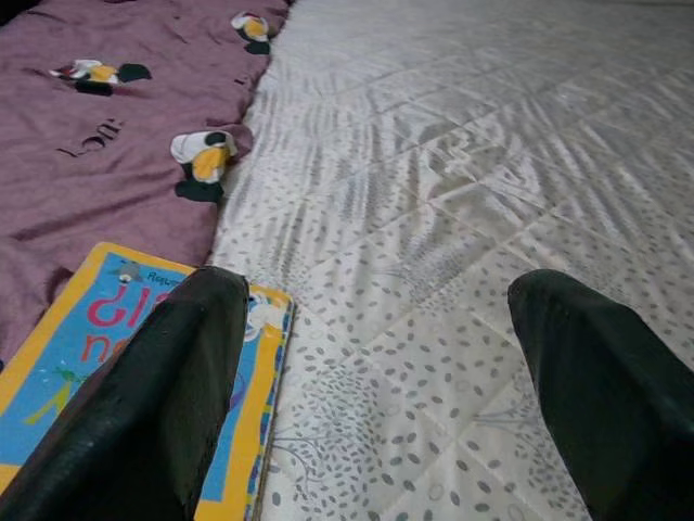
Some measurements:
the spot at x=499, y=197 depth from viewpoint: 50.1 centimetres
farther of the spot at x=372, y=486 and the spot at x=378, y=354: the spot at x=378, y=354
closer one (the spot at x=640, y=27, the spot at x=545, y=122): the spot at x=545, y=122
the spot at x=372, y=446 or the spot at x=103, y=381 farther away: the spot at x=372, y=446
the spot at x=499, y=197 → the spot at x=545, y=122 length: 23.0 centimetres
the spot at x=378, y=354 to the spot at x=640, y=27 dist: 111.7 centimetres
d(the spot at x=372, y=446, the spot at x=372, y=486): 2.5 centimetres
